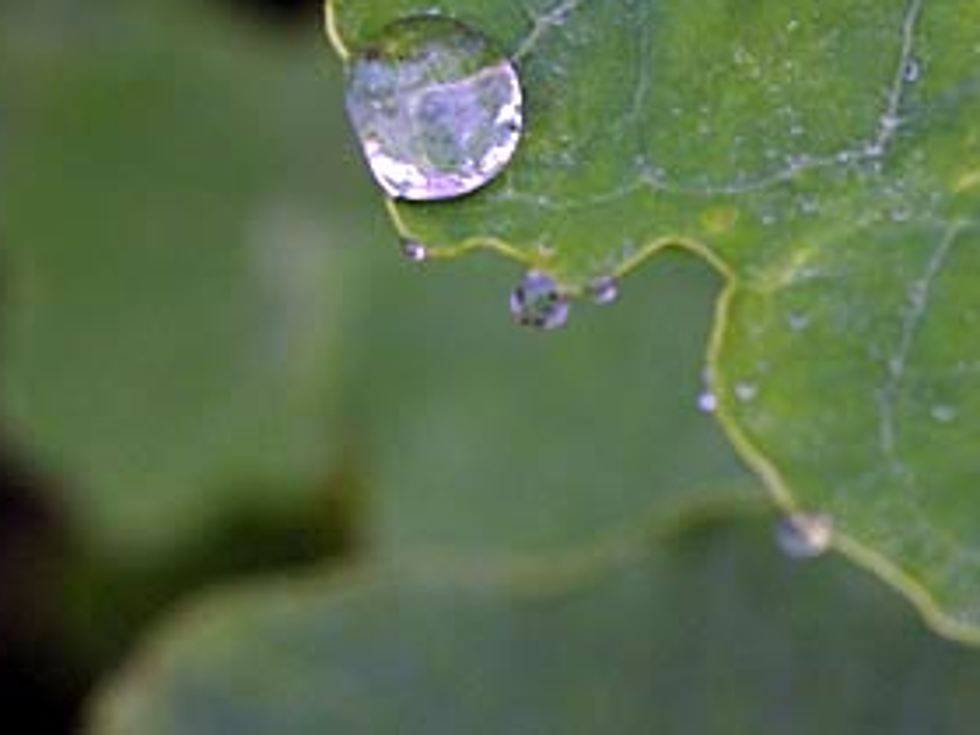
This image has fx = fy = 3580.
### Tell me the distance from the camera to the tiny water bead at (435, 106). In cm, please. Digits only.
9.9

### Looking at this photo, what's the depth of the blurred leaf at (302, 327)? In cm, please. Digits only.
16.4

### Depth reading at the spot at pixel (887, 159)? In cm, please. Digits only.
10.3

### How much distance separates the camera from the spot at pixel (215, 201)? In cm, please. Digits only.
17.0

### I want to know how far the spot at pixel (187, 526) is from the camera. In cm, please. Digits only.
16.0

